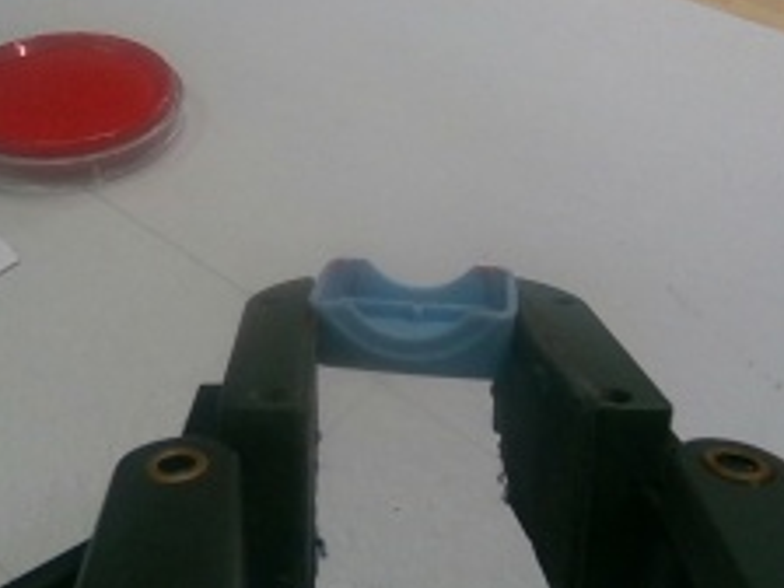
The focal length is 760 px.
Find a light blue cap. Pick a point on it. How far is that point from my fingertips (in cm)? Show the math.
Where the fingertips would meet: pixel (401, 344), depth ≈ 11.2 cm
Light blue cap: pixel (414, 341), depth ≈ 9.7 cm
Forward = object depth - fingertip depth = 9.7 - 11.2 = -1.5 cm
Right of the fingertips ≈ 0.0 cm
Down from the fingertips ≈ -0.1 cm
Straight-line distance = √(forward² + right² + down²) = √((-1.5)² + 0.0² + (-0.1)²) = 1.5 cm
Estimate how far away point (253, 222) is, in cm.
23.8
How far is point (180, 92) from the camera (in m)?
0.26
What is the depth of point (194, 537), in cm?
6.0
